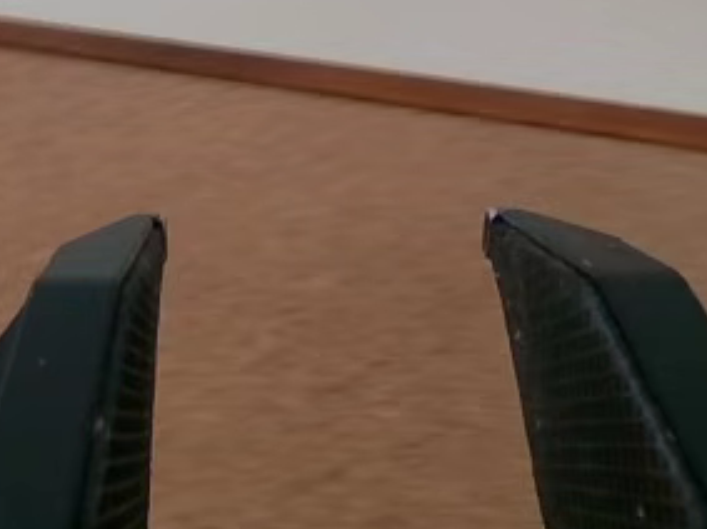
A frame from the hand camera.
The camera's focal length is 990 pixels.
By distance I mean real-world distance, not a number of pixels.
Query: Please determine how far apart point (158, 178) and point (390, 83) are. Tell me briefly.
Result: Straight-line distance, point (158, 178) to point (390, 83): 8.5 cm.
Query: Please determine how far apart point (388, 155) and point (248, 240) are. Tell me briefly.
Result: Straight-line distance, point (388, 155) to point (248, 240): 5.5 cm.
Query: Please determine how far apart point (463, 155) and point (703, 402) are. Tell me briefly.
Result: Straight-line distance, point (463, 155) to point (703, 402): 21.0 cm.
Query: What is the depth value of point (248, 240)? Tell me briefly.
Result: Point (248, 240) appears at a camera distance of 24.0 cm.
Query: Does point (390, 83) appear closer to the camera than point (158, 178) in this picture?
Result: No.
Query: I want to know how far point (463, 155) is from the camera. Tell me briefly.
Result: Point (463, 155) is at a depth of 27.6 cm.
